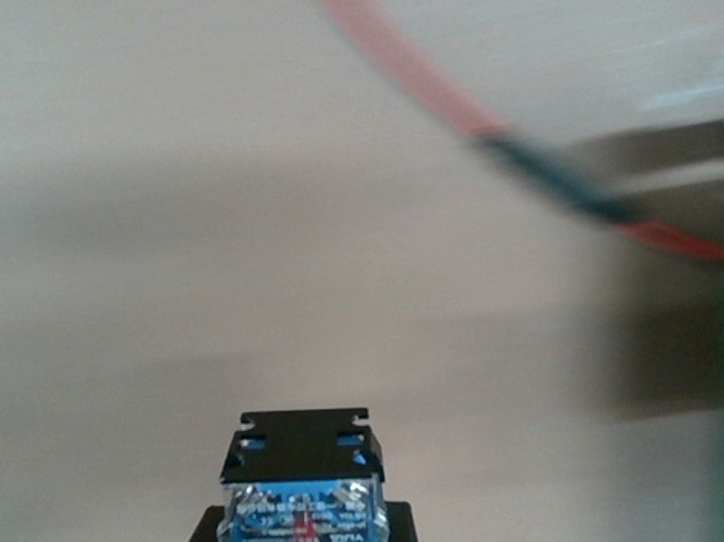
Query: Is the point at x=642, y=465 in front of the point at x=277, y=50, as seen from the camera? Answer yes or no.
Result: No
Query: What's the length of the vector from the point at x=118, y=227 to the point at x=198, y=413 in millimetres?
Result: 81
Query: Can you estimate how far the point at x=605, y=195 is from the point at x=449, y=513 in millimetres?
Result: 149
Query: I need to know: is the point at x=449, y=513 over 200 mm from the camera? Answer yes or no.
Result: Yes
